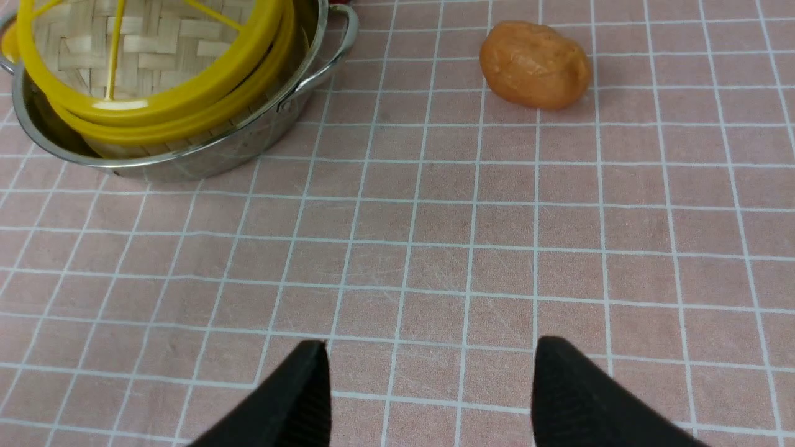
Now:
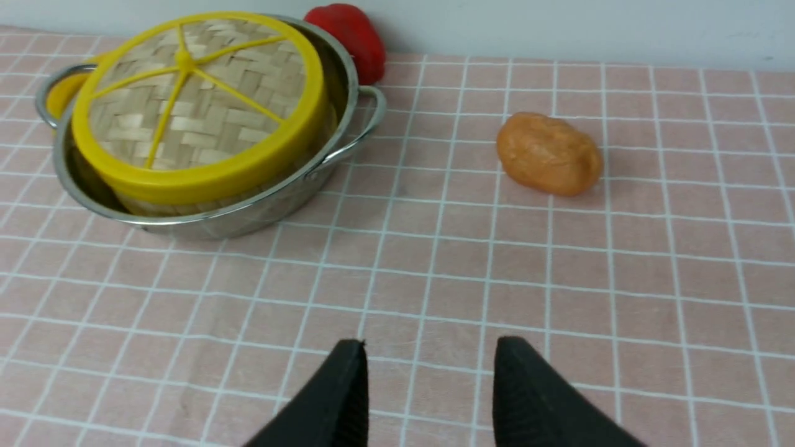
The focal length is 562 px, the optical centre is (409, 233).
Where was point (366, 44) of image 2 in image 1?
out of view
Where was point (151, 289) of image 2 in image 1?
[131, 233]
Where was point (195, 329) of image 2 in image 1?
[180, 270]
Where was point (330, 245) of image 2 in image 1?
[312, 177]
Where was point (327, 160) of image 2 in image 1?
[299, 88]
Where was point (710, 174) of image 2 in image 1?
[703, 77]
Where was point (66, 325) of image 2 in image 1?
[48, 275]
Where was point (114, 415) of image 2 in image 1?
[105, 360]
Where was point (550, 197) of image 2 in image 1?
[537, 112]
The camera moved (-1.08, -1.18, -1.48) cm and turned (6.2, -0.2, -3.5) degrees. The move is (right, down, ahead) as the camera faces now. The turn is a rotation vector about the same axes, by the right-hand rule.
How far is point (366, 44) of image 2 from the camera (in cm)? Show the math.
In image 1: out of view, so can't triangulate
Depth by eye: about 59.2 cm
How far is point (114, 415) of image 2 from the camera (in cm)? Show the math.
In image 1: (105, 360)
Lens distortion: small
Corrected for the turn = (105, 360) rotated by (-6.2, 0.2, 3.5) degrees = (89, 406)
Shift in x = 89 - 114 = -25 px
Pixels from centre = 89 - 409 = -320 px
Depth = (focal length * move right - pixels from centre * move ahead) / shift = (562 * (-1.08) - (-320) * (-1.48)) / (-25) = (-606.96 - 473.6) / (-25) = -1080.56 / (-25) = 43.2 cm
